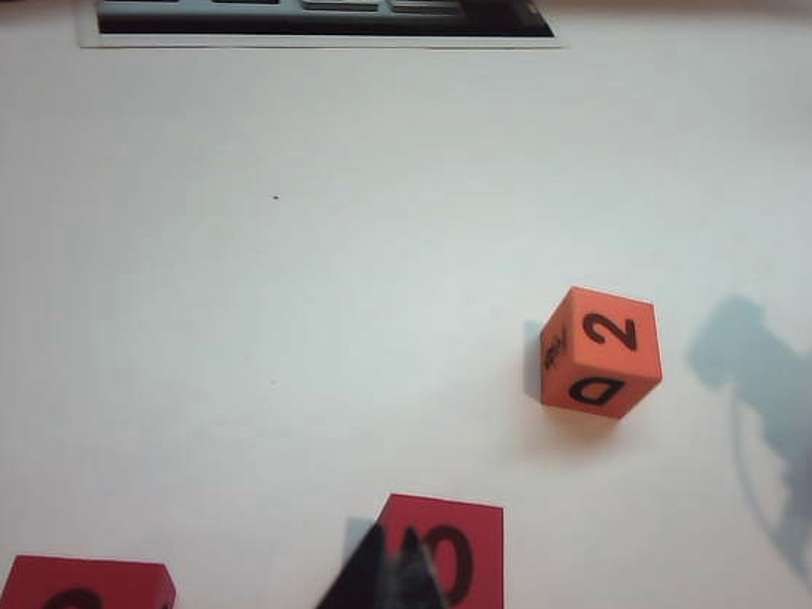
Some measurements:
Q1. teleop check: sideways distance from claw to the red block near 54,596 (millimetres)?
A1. It comes to 132 millimetres to the left.

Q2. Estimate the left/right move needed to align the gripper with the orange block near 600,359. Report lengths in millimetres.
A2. Roughly 83 millimetres to the right.

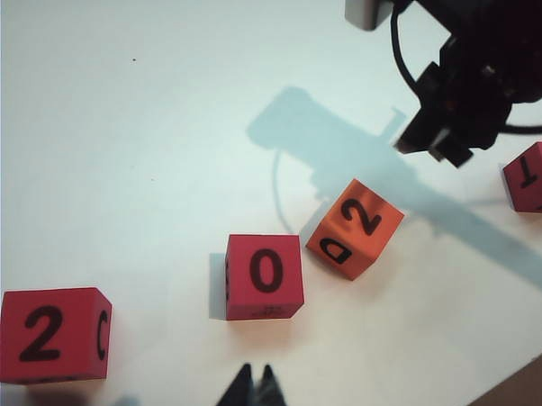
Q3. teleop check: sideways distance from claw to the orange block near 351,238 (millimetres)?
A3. It comes to 49 millimetres to the right.

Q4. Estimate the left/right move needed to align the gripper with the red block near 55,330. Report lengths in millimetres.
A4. Roughly 132 millimetres to the left.

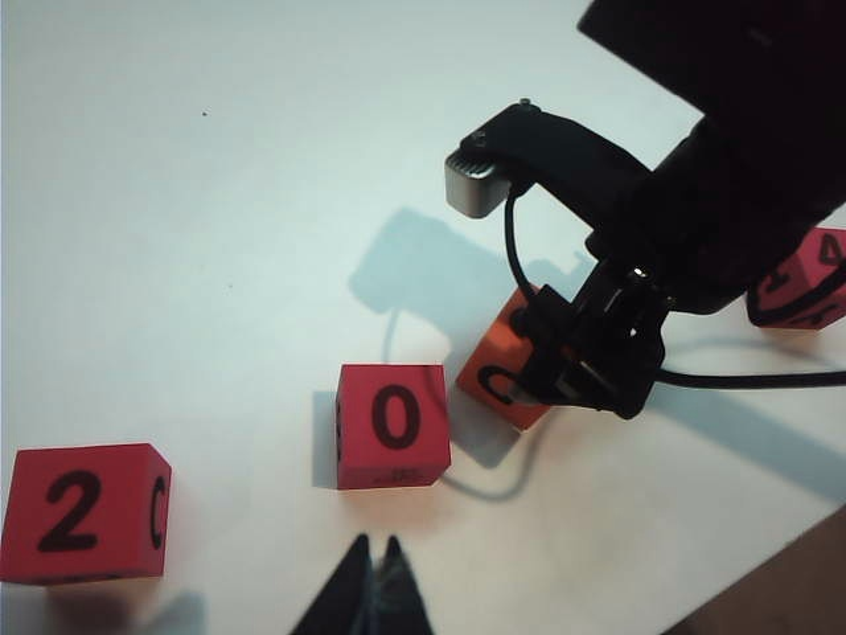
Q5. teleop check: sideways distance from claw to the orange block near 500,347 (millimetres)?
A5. It comes to 41 millimetres to the right.

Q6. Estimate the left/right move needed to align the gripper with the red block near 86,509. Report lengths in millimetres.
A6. Roughly 131 millimetres to the left.

